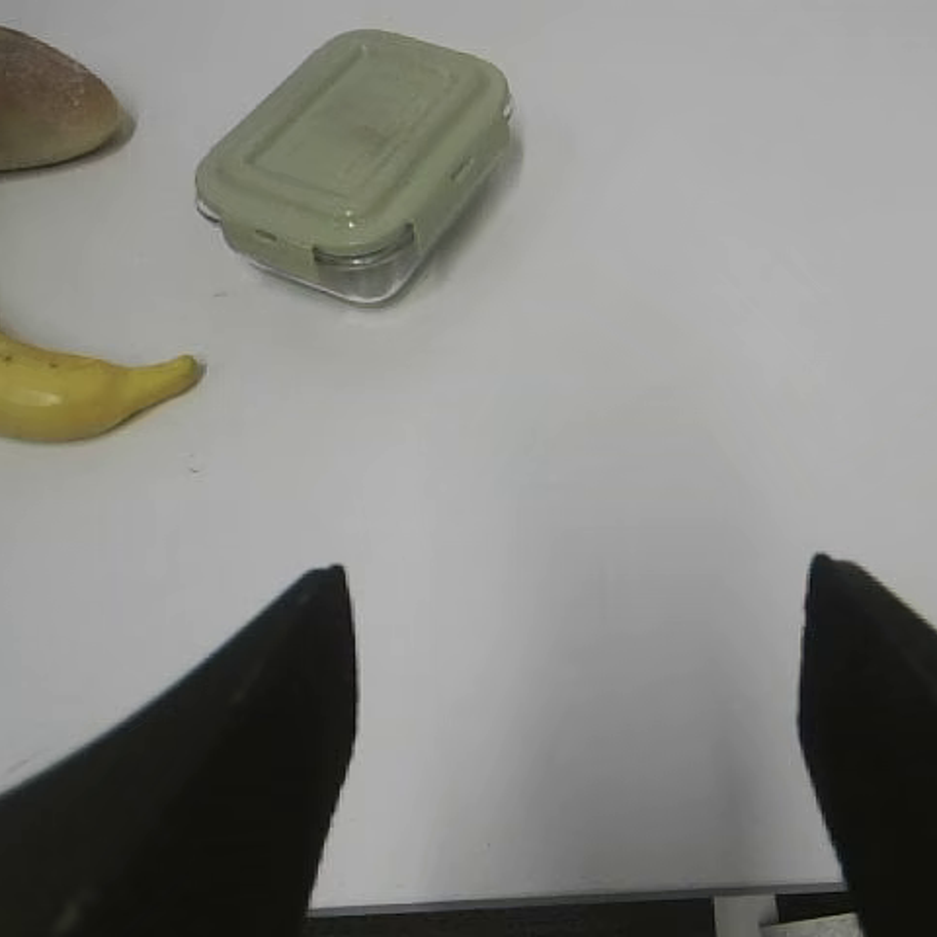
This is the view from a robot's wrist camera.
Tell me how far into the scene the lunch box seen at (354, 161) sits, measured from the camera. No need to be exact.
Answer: 42 cm.
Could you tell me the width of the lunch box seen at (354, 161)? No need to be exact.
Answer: 11 cm.
